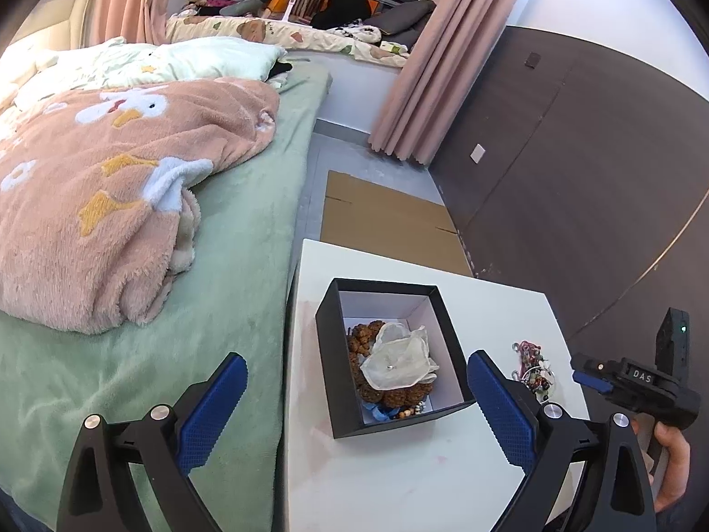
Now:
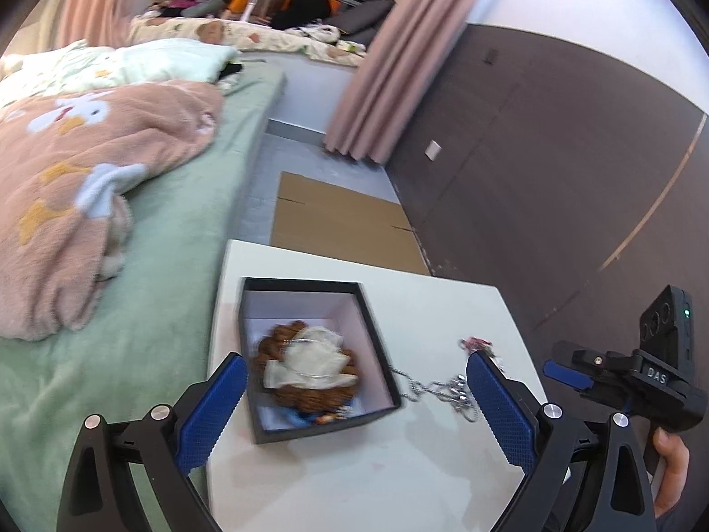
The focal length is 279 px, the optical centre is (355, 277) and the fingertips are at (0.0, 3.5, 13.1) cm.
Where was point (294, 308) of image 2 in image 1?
[375, 308]
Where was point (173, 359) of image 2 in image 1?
[252, 356]
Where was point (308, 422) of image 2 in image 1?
[390, 416]
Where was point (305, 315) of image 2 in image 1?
[384, 315]
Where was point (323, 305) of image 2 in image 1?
[401, 306]
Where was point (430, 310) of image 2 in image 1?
[488, 313]
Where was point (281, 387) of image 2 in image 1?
[369, 383]
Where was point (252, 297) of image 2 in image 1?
[341, 296]
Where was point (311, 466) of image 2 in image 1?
[383, 460]
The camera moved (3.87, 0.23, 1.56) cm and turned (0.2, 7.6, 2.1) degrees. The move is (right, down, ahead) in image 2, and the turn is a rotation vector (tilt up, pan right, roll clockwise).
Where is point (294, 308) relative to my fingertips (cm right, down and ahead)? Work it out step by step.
In image 1: (375, 308)
Lens distortion: small
Without the rotation = (375, 308) rotated by (-0.2, -7.6, -2.1) degrees = (339, 309)
Parallax in x = 339 - 294 = 45 px
Pixels from centre = 339 - 355 = -16 px
Depth = (focal length · move right - pixels from centre · move ahead) / parallax = (279 · 3.87 - (-16) · 1.56) / 45 = (1079.73 - (-24.96)) / 45 = 1104.69 / 45 = 24.5 cm
Right of the camera ≈ -5.5 cm
Down from the camera ≈ 2.8 cm
Offset = (right, down, depth) - fingertips = (-5.5, 2.8, 24.5) - (0.0, 3.5, 13.1) = (-5.5, -0.7, 11.4) cm
Would closing now pinch that exact spot? no
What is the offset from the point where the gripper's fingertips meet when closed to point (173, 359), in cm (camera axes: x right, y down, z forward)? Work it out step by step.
In image 1: (252, 356)
Lens distortion: too large to triangulate
Estimated depth ≈ 19.0 cm
Right of the camera ≈ -15.2 cm
Down from the camera ≈ 6.9 cm
Offset = (right, down, depth) - fingertips = (-15.2, 6.9, 19.0) - (0.0, 3.5, 13.1) = (-15.2, 3.4, 5.9) cm
Would closing now pinch that exact spot? no
